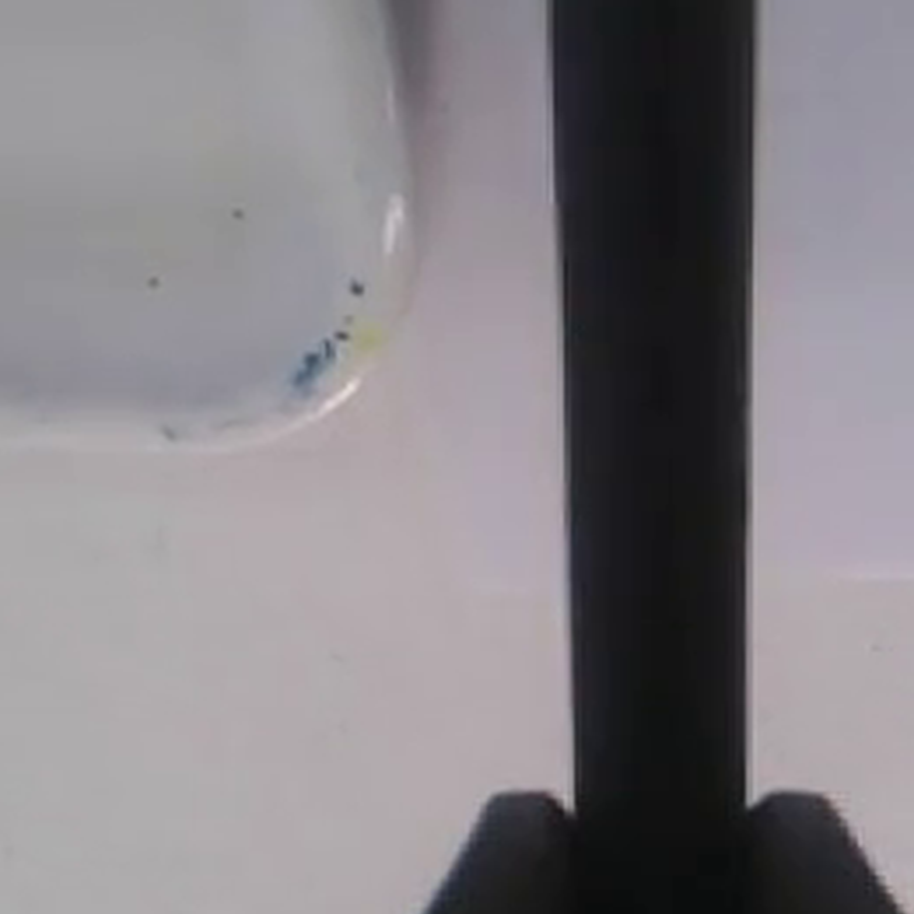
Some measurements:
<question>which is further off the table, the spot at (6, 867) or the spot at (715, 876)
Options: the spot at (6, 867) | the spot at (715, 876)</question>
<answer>the spot at (715, 876)</answer>
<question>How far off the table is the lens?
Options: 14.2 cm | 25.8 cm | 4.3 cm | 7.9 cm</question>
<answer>14.2 cm</answer>
